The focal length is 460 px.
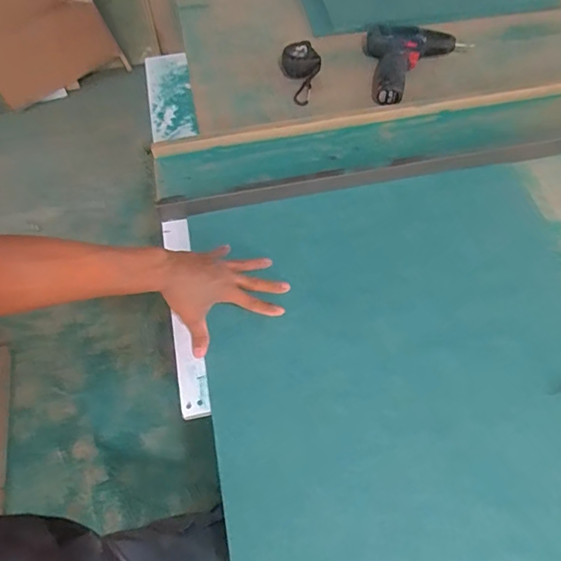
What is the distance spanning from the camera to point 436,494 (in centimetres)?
53.5

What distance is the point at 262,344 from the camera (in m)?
0.631

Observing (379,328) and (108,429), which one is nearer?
(379,328)

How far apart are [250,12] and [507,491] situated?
110.6 centimetres

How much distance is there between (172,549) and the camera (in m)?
0.593

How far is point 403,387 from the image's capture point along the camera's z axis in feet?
1.951

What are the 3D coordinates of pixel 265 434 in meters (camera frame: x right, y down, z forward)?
(-0.019, 0.193, 0.581)

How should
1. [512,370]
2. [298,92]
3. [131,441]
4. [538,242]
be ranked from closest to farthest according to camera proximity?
[512,370] < [538,242] < [298,92] < [131,441]

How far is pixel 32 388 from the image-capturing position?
1.412m

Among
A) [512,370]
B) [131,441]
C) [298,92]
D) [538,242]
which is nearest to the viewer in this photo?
[512,370]

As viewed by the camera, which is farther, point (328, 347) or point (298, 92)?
point (298, 92)

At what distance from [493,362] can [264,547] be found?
0.361m

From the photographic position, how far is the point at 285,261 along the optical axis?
2.258ft

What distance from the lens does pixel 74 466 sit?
51.70 inches

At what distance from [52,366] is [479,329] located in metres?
1.305

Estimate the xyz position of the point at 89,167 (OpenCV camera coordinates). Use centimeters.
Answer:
(-69.5, -41.1, 168.9)

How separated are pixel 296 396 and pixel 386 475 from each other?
14.3 centimetres

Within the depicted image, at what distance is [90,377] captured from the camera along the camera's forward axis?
1458 millimetres

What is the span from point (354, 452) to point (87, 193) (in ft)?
4.909

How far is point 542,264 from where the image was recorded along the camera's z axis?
686mm

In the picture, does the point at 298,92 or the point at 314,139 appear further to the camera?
the point at 298,92

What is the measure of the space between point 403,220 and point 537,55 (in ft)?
1.677

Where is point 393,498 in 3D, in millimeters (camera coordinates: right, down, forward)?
(131, 251, 534)
